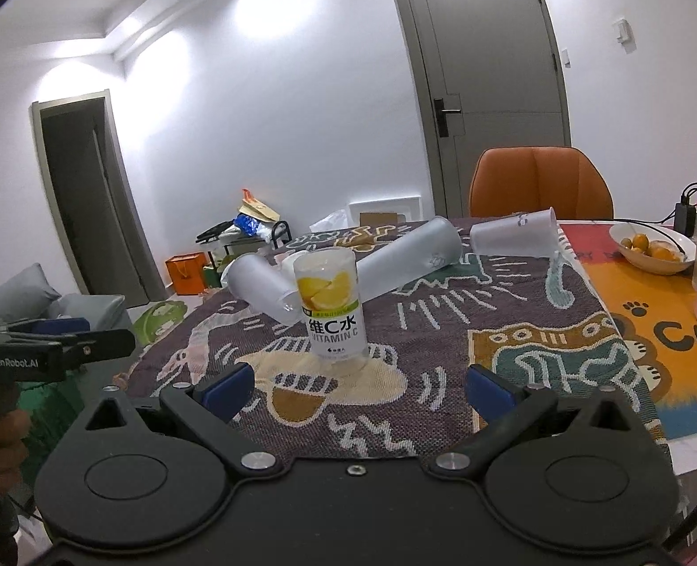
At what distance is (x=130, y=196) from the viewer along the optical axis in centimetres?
233.3

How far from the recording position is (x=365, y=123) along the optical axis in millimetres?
1773

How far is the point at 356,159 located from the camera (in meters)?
1.893

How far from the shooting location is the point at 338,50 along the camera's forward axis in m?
1.599

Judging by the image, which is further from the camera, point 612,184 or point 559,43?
point 559,43

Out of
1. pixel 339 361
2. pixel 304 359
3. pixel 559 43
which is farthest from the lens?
pixel 559 43

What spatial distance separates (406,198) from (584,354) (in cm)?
172.3

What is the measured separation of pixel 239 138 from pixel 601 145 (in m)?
2.135

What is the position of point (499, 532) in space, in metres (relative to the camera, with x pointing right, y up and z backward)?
(0.022, -0.038, -0.035)

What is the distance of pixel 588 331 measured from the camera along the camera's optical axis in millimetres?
294

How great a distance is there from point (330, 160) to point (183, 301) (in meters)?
1.710

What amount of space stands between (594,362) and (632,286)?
22.8cm

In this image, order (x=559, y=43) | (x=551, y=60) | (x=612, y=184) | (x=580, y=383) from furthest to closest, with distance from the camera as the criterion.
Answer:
(x=551, y=60), (x=559, y=43), (x=612, y=184), (x=580, y=383)

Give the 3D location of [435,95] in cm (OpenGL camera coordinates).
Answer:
(47.8, 104.3, -158.5)

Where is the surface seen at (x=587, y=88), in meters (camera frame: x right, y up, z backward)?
(1.101, 0.914, -1.033)

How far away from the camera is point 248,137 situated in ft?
6.579

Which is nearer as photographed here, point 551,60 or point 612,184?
point 612,184

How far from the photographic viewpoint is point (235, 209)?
228.1 cm

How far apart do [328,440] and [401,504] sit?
0.251 m

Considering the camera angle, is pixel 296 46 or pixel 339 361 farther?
pixel 296 46

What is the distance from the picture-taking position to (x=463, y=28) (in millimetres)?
1345

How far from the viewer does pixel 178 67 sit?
6.108 feet

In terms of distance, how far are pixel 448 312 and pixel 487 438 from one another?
0.365m
